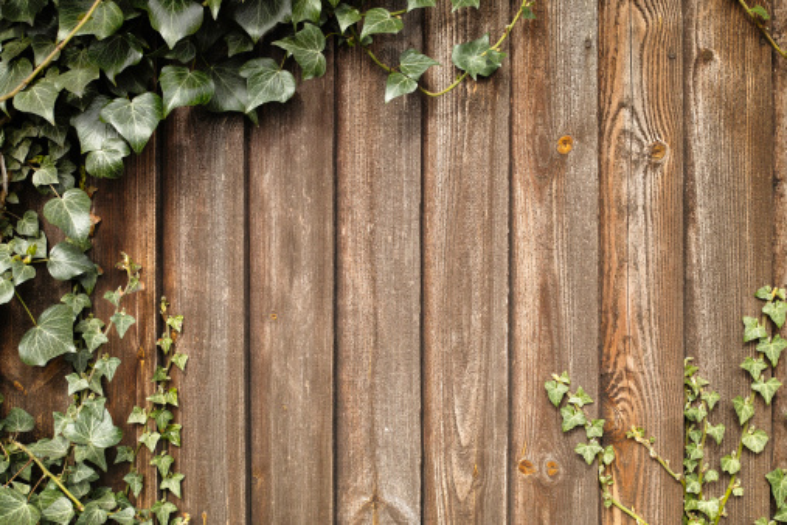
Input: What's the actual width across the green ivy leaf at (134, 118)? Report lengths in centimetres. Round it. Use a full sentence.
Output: To grasp the green ivy leaf at (134, 118), the gripper must open about 6 centimetres.
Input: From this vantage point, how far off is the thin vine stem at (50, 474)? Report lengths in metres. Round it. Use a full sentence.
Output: The range from the camera to the thin vine stem at (50, 474) is 0.67 metres.
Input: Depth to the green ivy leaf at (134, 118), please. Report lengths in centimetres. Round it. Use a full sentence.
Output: The range from the camera to the green ivy leaf at (134, 118) is 66 centimetres.
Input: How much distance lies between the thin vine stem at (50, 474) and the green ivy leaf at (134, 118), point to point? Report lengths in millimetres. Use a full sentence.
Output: The direct distance between the thin vine stem at (50, 474) and the green ivy leaf at (134, 118) works out to 411 millimetres.
